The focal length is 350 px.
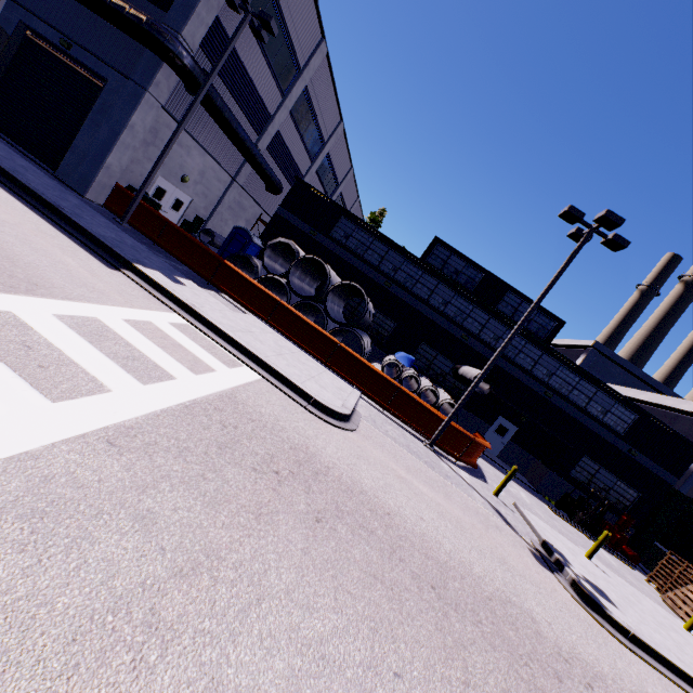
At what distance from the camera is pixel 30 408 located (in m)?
3.54

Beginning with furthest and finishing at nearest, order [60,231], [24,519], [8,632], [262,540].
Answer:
[60,231] → [262,540] → [24,519] → [8,632]

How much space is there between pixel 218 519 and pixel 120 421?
1694mm

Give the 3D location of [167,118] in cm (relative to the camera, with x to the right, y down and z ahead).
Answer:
(-812, -1032, 1570)

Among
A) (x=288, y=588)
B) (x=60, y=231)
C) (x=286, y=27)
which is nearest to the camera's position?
(x=288, y=588)

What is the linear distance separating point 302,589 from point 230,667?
1153 mm

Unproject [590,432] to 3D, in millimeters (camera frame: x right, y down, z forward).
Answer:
(14953, 5272, 21219)

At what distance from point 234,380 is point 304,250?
676 inches

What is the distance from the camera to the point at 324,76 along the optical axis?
928 inches

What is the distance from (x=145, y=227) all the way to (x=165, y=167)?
436 centimetres

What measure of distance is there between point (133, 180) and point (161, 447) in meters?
16.8

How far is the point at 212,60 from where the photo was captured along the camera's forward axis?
1584cm

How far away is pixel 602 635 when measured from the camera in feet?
25.4

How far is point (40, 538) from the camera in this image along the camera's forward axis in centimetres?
256

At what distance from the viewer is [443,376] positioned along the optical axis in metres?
22.4

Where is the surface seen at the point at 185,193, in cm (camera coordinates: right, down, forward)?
(-898, -856, 1936)

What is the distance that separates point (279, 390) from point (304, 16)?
21.6 m

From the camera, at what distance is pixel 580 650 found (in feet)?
21.1

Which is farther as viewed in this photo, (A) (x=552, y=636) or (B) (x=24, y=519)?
(A) (x=552, y=636)

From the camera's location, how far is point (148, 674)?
2.26m

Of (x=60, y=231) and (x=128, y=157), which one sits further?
(x=128, y=157)

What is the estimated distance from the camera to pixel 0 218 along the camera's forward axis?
7.42 m

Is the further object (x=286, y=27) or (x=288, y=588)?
(x=286, y=27)
